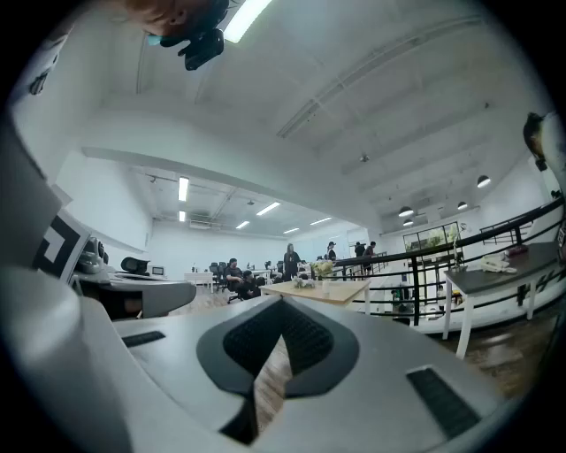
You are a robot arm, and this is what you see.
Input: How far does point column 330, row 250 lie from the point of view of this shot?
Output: 4.09 metres
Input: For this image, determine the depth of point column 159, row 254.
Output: 4.40 metres
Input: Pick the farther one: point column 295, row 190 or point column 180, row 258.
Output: point column 180, row 258
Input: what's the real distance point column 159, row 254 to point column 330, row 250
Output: 6.70 metres
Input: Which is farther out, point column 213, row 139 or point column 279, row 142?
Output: point column 279, row 142
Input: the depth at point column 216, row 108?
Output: 1.45 metres
